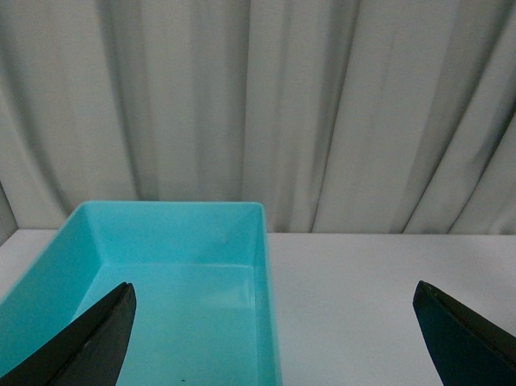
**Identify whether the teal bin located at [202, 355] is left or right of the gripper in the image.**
Left

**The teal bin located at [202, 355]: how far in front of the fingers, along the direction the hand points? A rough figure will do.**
0.17 metres

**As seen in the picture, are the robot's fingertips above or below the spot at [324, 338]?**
Above

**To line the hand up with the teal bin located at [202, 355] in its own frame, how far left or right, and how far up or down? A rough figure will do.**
Left 0.05 metres and down 0.25 metres

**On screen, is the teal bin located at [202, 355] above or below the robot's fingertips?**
Below

